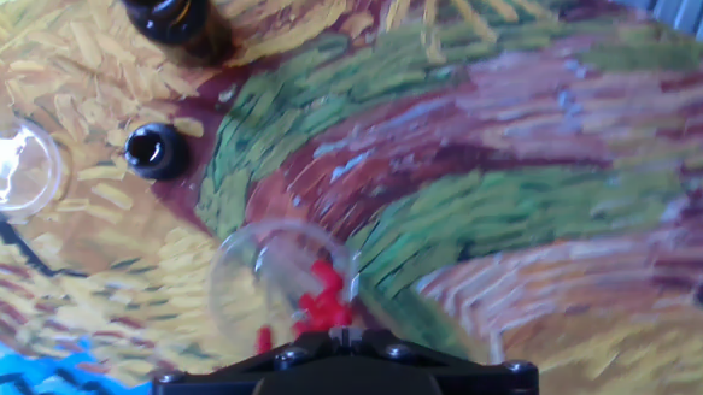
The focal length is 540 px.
[INFO] the brown bottle at [174, 11] camera range: 13.0 inches
[INFO] range the brown bottle at [174, 11] to the point at [227, 258]: 7.3 inches
[INFO] the point at [447, 242] / the point at [46, 308] distance: 12.3 inches
[INFO] the point at [581, 258] depth: 16.8 inches
[INFO] estimated depth of the point at [447, 242]: 16.8 inches
[INFO] range to the point at [394, 186]: 16.8 inches
